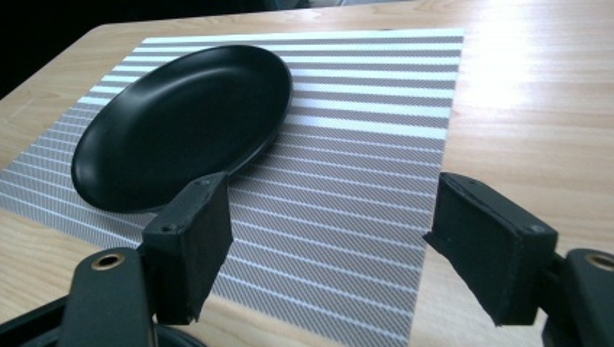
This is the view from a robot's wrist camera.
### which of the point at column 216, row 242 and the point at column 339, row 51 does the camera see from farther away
The point at column 339, row 51

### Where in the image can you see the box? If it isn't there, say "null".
null

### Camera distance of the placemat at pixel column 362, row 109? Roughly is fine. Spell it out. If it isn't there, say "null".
Twenty-seven centimetres

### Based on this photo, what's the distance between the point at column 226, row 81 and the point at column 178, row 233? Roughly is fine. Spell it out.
Thirty centimetres

